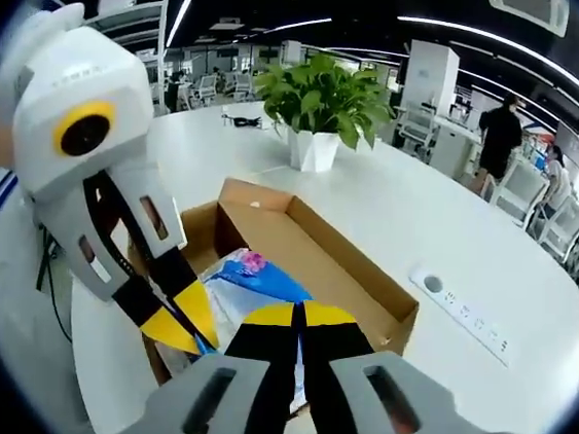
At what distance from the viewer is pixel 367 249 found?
1.273 feet

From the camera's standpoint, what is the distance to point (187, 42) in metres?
4.161

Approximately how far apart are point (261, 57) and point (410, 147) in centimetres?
524.1

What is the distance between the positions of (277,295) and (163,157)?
2.415ft

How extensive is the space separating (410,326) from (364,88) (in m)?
0.522

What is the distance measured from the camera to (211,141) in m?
0.791

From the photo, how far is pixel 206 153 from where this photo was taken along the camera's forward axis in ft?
2.266

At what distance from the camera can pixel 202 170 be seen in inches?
23.37

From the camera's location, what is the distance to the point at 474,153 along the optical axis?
2175mm

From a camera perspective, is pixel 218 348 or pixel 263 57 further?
pixel 263 57

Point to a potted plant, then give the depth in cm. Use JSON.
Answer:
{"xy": [320, 107], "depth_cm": 44.4}

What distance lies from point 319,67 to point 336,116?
131 mm

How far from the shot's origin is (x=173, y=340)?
0.309 feet

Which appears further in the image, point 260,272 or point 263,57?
point 263,57

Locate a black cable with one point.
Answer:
(242, 120)

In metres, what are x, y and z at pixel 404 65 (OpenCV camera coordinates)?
(2.901, -3.837, 3.915)

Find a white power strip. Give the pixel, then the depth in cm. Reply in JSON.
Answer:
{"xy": [467, 313], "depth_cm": 26.0}

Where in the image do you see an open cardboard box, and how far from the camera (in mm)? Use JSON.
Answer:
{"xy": [320, 256], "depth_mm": 337}

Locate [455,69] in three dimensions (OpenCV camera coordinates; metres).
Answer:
(3.917, -3.470, 3.071)

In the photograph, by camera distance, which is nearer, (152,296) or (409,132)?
(152,296)

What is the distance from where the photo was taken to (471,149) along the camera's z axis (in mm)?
2177
